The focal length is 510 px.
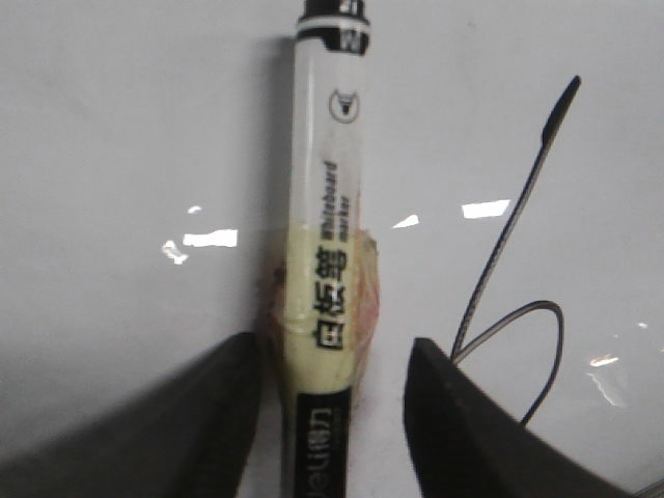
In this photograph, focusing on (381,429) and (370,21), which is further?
(381,429)

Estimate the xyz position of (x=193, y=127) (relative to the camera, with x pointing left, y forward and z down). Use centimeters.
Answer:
(2.7, 10.0, -2.0)

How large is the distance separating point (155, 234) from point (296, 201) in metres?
0.030

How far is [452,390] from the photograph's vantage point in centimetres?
8.9

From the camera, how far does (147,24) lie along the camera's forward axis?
93 mm

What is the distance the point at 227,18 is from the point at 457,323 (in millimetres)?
92

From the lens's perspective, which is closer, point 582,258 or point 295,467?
point 295,467

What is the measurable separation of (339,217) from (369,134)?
32mm

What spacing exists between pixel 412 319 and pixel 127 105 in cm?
8.2

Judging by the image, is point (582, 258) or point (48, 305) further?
point (582, 258)

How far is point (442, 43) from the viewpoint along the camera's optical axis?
4.70 inches

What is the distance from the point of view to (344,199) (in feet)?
0.306

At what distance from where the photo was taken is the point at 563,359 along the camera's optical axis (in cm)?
15.4

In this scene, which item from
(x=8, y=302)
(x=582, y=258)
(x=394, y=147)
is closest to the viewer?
(x=8, y=302)

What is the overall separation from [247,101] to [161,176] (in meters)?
0.023

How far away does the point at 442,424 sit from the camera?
86mm

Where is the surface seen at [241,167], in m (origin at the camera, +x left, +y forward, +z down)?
(0.019, 0.106, -0.013)

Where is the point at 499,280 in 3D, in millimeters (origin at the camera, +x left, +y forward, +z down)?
(-45, 139, 14)

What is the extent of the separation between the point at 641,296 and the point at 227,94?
14.2cm

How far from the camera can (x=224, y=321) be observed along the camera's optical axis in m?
0.110

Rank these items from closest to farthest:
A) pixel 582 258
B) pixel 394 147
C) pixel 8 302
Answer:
pixel 8 302 < pixel 394 147 < pixel 582 258

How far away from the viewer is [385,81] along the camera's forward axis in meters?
0.116

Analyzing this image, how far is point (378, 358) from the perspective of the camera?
130 mm
